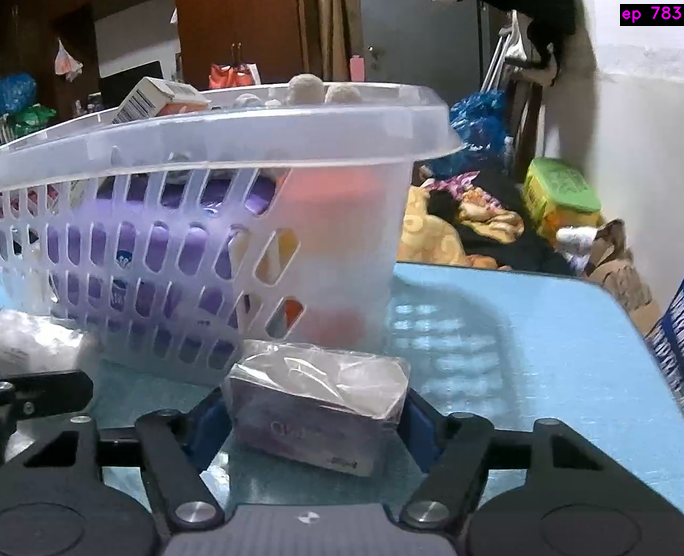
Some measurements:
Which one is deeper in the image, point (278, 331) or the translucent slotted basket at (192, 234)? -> point (278, 331)
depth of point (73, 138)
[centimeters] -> 10.8
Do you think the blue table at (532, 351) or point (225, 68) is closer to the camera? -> blue table at (532, 351)
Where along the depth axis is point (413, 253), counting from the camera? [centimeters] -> 60.1
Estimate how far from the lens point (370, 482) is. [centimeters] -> 13.9
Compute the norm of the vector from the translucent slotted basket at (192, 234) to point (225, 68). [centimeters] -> 234.6
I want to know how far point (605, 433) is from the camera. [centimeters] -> 15.1
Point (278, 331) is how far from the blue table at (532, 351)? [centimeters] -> 14.3
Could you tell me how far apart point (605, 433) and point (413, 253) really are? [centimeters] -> 46.4
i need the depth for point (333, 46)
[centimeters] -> 223.3
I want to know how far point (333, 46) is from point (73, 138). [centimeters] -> 256.4
